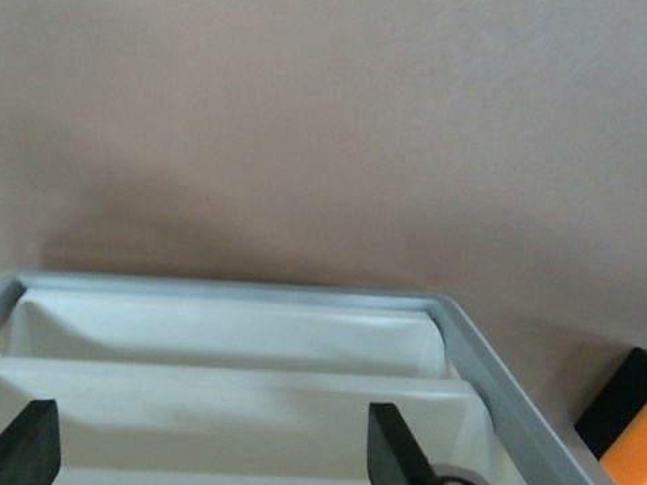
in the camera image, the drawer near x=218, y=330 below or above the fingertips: above
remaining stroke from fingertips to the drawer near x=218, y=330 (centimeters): 15
